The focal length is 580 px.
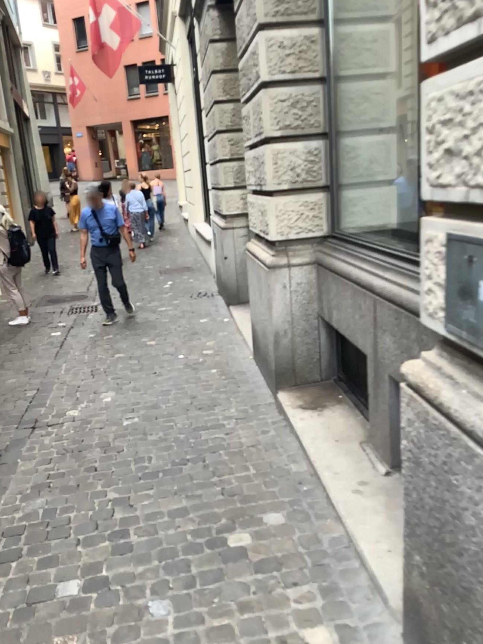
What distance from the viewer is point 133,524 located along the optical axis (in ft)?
8.49

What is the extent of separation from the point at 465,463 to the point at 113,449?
2.48 metres

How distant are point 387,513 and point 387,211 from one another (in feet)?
7.01

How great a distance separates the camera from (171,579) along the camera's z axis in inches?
86.5

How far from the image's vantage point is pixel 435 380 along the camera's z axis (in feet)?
4.62

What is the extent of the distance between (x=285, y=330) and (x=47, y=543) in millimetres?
1954

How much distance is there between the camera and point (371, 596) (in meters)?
2.02

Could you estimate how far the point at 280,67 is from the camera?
3534 millimetres

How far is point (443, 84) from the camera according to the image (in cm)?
126

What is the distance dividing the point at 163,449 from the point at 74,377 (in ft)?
5.84

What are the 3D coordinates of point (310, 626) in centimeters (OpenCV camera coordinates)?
(22, 99, 190)

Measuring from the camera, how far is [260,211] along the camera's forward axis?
12.6 ft

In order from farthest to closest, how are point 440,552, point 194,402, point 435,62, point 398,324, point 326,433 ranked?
point 194,402, point 326,433, point 398,324, point 440,552, point 435,62

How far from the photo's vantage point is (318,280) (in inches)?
148

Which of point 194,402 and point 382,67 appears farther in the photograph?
point 194,402

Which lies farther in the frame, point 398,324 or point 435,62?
point 398,324

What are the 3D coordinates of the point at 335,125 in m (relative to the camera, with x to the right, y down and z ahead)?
(0.59, -1.23, 3.63)

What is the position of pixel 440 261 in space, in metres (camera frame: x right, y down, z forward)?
(0.47, -0.14, 1.37)

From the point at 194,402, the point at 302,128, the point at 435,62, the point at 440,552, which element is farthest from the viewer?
the point at 194,402

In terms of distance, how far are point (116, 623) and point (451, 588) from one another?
1.17 meters

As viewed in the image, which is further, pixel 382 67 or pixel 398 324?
pixel 382 67

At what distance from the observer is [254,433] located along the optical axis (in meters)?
3.44

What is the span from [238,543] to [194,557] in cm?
19
